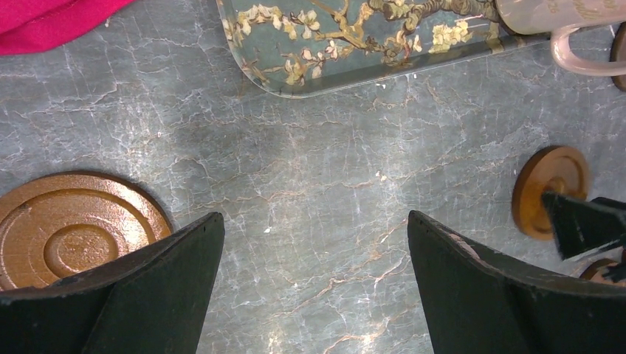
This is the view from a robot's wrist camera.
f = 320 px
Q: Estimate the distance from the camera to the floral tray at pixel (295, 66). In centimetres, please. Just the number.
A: 23.2
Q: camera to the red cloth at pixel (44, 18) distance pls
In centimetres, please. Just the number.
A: 17.7
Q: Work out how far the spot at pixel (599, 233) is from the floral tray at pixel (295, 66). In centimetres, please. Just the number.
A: 31.0
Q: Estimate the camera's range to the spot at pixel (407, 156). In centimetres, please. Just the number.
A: 28.7
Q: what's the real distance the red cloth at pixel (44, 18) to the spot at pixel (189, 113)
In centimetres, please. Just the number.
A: 8.9
